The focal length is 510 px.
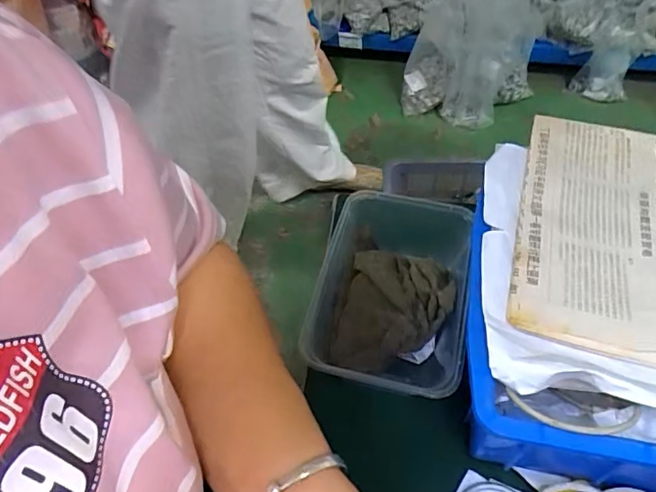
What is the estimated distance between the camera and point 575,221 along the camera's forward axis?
35.1 centimetres

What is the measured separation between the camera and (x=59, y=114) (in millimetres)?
191

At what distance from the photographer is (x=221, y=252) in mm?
327

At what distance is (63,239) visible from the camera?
0.196 m

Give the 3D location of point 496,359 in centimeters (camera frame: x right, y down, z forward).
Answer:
(9.9, 6.7, 29.8)

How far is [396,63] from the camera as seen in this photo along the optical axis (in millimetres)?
1913

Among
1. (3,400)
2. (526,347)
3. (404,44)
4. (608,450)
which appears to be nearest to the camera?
(3,400)

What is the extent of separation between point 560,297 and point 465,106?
1539 mm

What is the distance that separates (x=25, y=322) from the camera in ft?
0.580

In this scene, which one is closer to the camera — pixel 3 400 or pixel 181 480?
pixel 3 400

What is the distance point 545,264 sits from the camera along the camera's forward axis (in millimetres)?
333

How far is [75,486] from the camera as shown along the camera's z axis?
0.183 m

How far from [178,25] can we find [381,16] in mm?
1219

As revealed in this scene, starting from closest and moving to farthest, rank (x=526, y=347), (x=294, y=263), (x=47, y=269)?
(x=47, y=269), (x=526, y=347), (x=294, y=263)

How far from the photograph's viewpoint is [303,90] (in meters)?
1.192

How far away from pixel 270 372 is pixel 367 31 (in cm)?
189.0

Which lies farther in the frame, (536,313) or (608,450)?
(536,313)

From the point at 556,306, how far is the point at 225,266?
0.208 meters

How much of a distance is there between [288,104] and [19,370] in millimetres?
1095

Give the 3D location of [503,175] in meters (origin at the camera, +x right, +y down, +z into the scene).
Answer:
(0.132, -0.053, 0.379)

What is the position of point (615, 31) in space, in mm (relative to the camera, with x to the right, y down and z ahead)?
(874, -653, 1511)

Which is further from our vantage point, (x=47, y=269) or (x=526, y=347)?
(x=526, y=347)

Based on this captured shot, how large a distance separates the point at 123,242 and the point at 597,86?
5.849 feet
